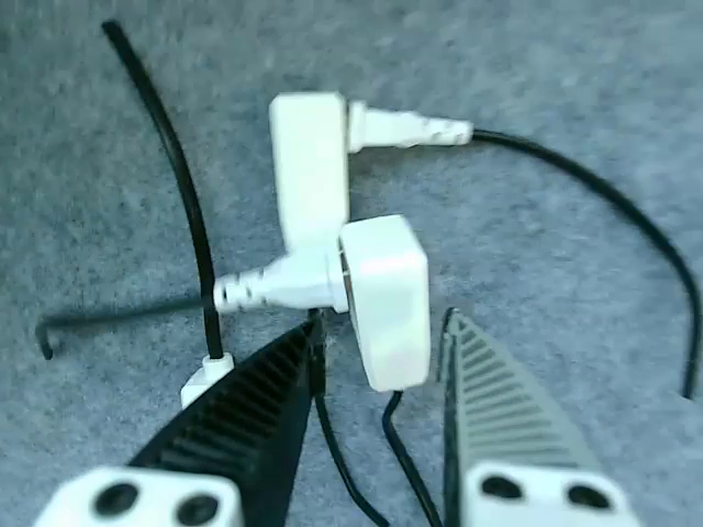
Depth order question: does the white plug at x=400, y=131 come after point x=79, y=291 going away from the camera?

No

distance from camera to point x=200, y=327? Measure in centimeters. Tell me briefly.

The z-distance from the camera to point x=200, y=327 is 19.9 centimeters.

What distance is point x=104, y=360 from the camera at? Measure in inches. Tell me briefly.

The z-distance from the camera to point x=104, y=360 is 8.3 inches.

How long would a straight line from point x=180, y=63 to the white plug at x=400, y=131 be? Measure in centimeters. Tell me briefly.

Measured point to point, point x=180, y=63 and the white plug at x=400, y=131 are 8.0 centimeters apart.

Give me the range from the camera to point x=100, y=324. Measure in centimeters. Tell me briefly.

The camera sees point x=100, y=324 at a depth of 20.6 centimeters.

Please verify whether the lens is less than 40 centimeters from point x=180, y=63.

Yes

